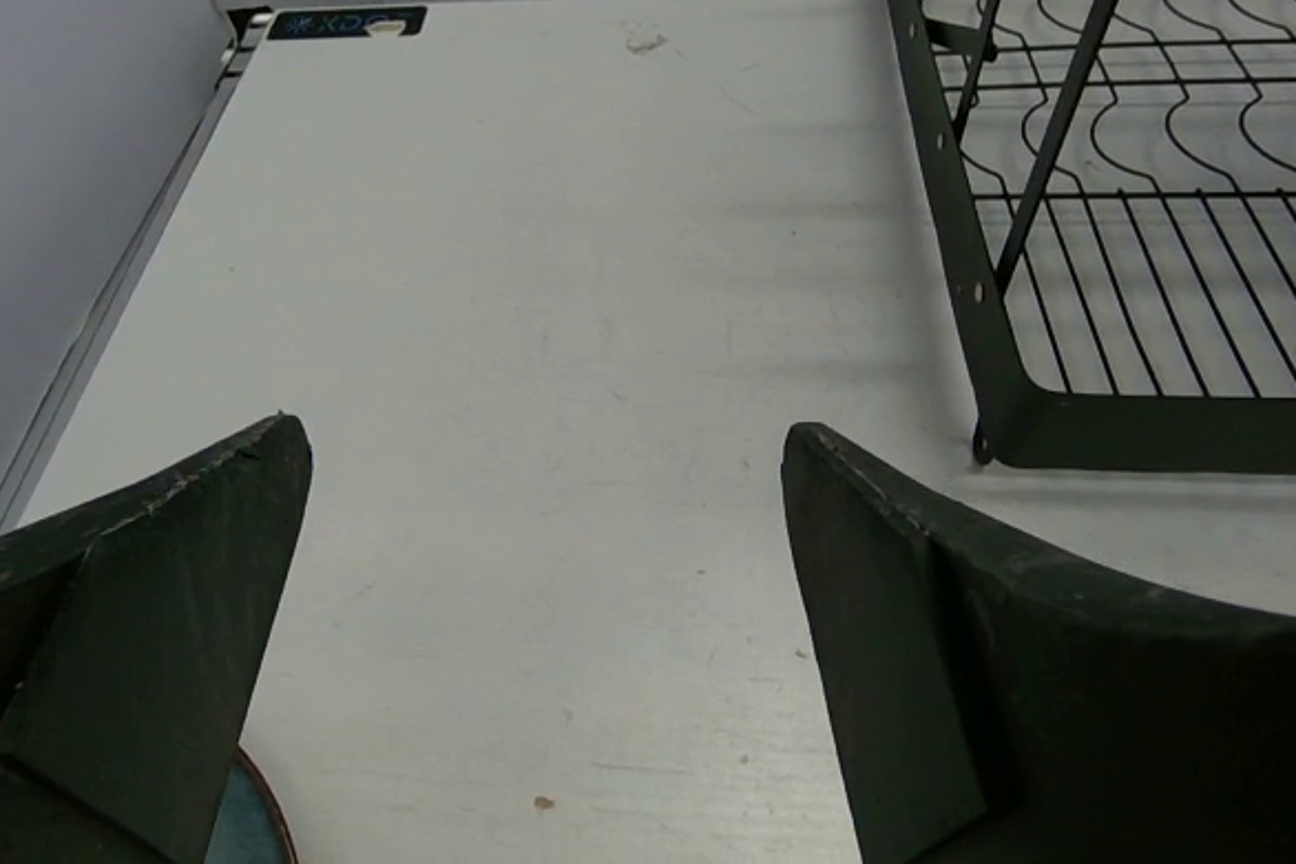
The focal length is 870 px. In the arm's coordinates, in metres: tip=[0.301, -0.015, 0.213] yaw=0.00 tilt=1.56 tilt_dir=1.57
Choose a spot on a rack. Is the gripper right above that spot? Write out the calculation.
Rack: at (1151, 372)
Going straight down, the gripper lands at: (600, 747)
Error right in the picture ≈ 0.240 m
Error up in the picture ≈ 0.143 m
Picture right, in the arm's axes = (cos(yaw), sin(yaw)) = (cos(0.00), sin(0.00)) = (1.000, 0.000)
Picture up, in the arm's axes = (-sin(yaw), cos(yaw)) = (0.000, 1.000)
Move = error right × picture right + error up × picture up = 0.240 × (1.000, 0.000) + 0.143 × (0.000, 1.000) = (0.240, 0.143) m
Target = tip + move = (0.301, -0.015) + (0.240, 0.143) = (0.541, 0.128) m
Length of the move = √(0.240² + 0.143²) = 0.279 m
Lined up (within 0.02 m)? 0.279 ≥ 0.02, so no
